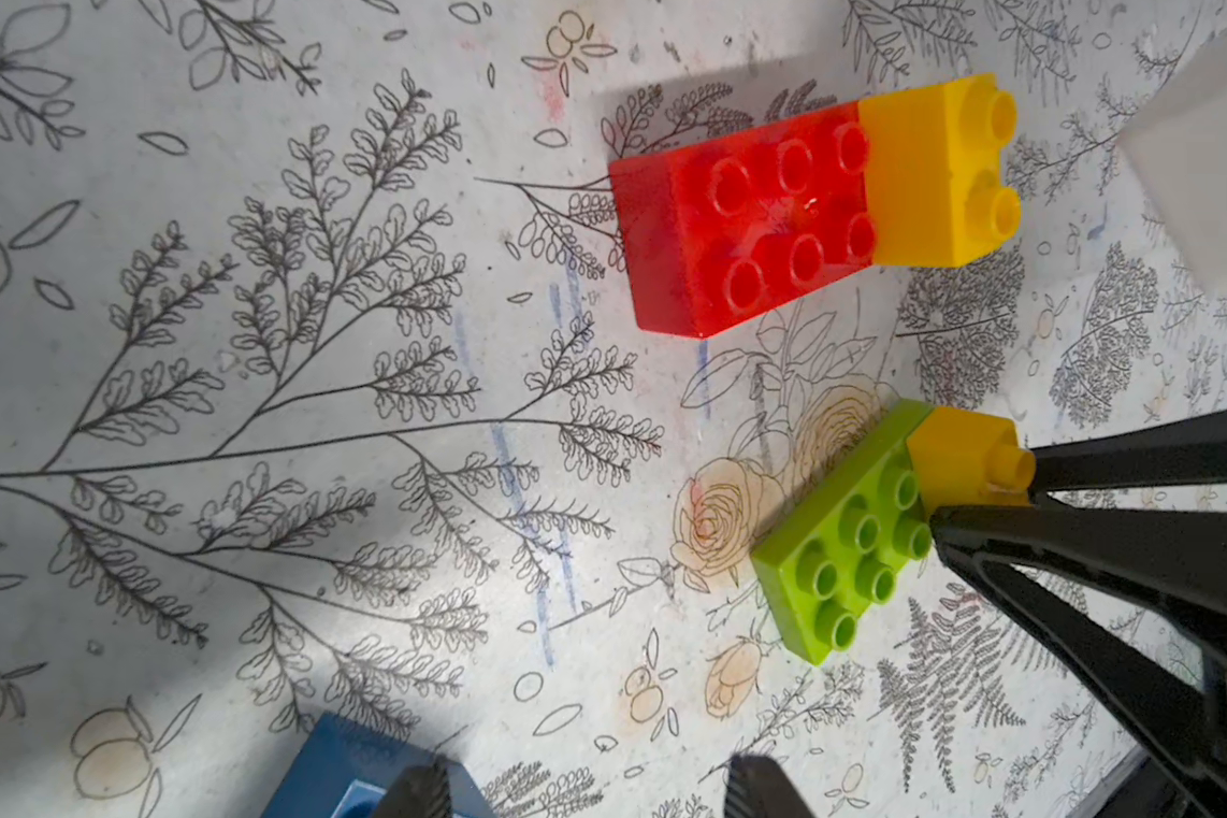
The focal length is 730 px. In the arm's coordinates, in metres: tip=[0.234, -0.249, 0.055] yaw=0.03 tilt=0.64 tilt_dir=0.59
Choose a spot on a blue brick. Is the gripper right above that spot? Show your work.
Blue brick: at (346, 766)
Spot straight below the gripper: (446, 641)
Gap right in the picture: about -0.021 m
Gap up in the picture: about -0.007 m
Picture right, in the arm's axes = (cos(yaw), sin(yaw)) = (cos(0.03), sin(0.03)) = (1.000, 0.030)
Picture up, in the arm's axes = (-sin(yaw), cos(yaw)) = (-0.030, 1.000)
Move = gap right * picture right + gap up * picture up = -0.021 * (1.000, 0.030) + (-0.007) * (-0.030, 1.000) = (-0.021, -0.008) m
New position = tip + move = (0.234, -0.249) + (-0.021, -0.008) = (0.213, -0.257) m
Distance to move = sqrt((-0.021)^2 + (-0.008)^2) = 0.022 m
Lined up (within 0.02 m)? 0.022 >= 0.02, so no
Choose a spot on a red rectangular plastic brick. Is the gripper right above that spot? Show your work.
Red rectangular plastic brick: at (740, 216)
Spot straight below the gripper: (446, 641)
Gap right in the picture: about 0.051 m
Gap up in the picture: about 0.071 m
Picture right, in the arm's axes = (cos(yaw), sin(yaw)) = (cos(0.03), sin(0.03)) = (1.000, 0.030)
Picture up, in the arm's axes = (-sin(yaw), cos(yaw)) = (-0.030, 1.000)
Move = gap right * picture right + gap up * picture up = 0.051 * (1.000, 0.030) + 0.071 * (-0.030, 1.000) = (0.049, 0.073) m
New position = tip + move = (0.234, -0.249) + (0.049, 0.073) = (0.283, -0.176) m
Distance to move = sqrt(0.049^2 + 0.073^2) = 0.088 m
Lined up (within 0.02 m)? 0.088 >= 0.02, so no
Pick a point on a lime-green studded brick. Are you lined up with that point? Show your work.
Lime-green studded brick: at (848, 539)
Spot straight below the gripper: (446, 641)
Gap right in the picture: about 0.098 m
Gap up in the picture: about 0.003 m
Picture right, in the arm's axes = (cos(yaw), sin(yaw)) = (cos(0.03), sin(0.03)) = (1.000, 0.030)
Picture up, in the arm's axes = (-sin(yaw), cos(yaw)) = (-0.030, 1.000)
Move = gap right * picture right + gap up * picture up = 0.098 * (1.000, 0.030) + 0.003 * (-0.030, 1.000) = (0.098, 0.006) m
New position = tip + move = (0.234, -0.249) + (0.098, 0.006) = (0.332, -0.243) m
Distance to move = sqrt(0.098^2 + 0.006^2) = 0.098 m
Lined up (within 0.02 m)? 0.098 >= 0.02, so no
